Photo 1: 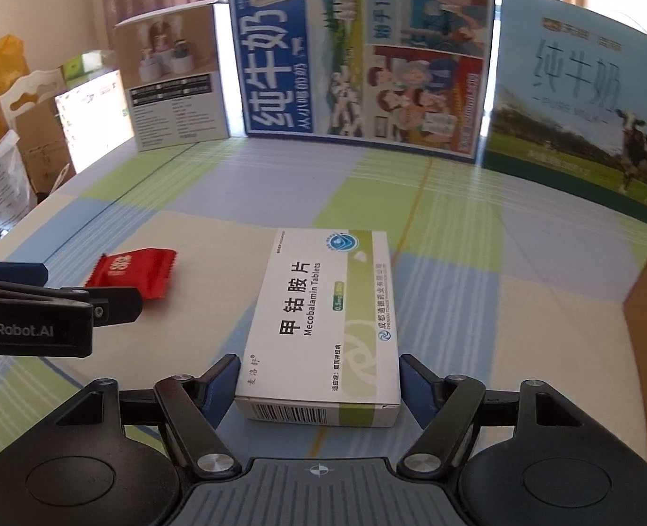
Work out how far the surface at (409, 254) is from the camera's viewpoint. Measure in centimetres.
24.2
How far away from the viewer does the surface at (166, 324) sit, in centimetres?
20.1
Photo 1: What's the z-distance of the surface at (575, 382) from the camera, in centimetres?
15.5
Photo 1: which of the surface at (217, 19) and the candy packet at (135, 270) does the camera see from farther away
surface at (217, 19)
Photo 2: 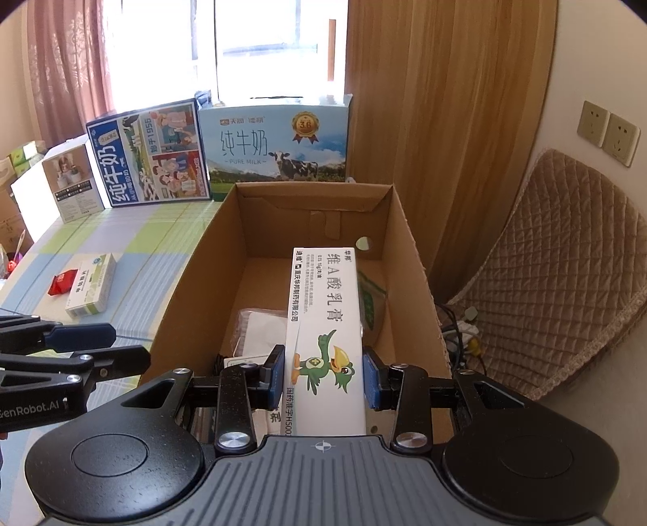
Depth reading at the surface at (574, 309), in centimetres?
42.1
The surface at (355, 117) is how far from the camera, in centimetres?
57.5
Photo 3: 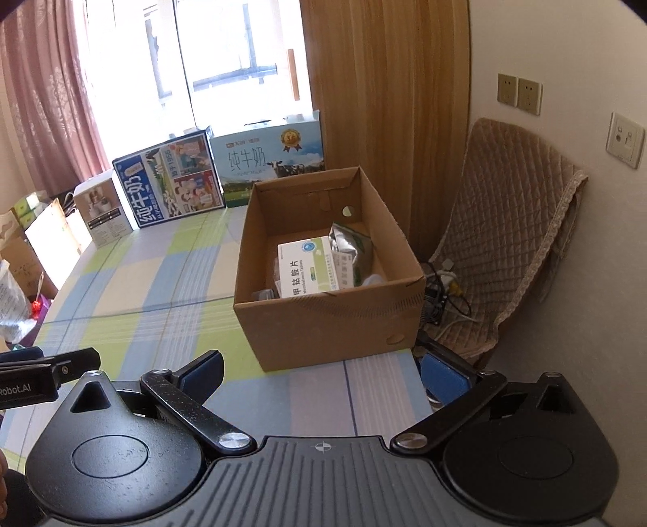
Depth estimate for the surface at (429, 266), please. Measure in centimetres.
98.4
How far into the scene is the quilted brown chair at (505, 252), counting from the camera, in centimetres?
67.6
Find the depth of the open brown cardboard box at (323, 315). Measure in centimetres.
33.3
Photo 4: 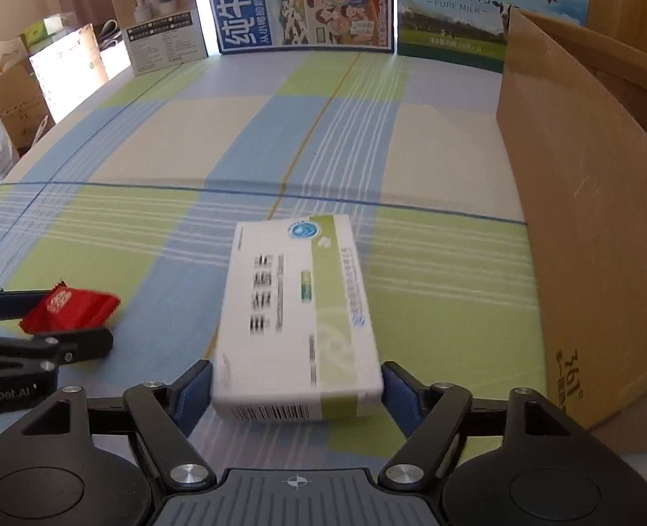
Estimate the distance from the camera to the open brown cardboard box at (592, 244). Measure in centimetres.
13.6
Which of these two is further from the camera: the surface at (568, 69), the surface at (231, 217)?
surface at (231, 217)
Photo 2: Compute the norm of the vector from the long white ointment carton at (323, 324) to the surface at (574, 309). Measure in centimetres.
54.7
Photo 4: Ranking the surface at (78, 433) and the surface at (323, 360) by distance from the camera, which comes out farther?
surface at (323, 360)
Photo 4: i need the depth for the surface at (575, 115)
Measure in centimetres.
15.0
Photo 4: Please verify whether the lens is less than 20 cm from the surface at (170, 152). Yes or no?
no
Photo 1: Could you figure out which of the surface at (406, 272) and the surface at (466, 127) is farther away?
surface at (466, 127)
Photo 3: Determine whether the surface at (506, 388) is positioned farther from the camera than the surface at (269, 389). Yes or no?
no
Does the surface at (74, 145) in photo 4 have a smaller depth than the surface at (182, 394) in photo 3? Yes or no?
no
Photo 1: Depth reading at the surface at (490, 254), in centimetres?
23.9
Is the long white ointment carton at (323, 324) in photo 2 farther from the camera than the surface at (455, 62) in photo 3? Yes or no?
no
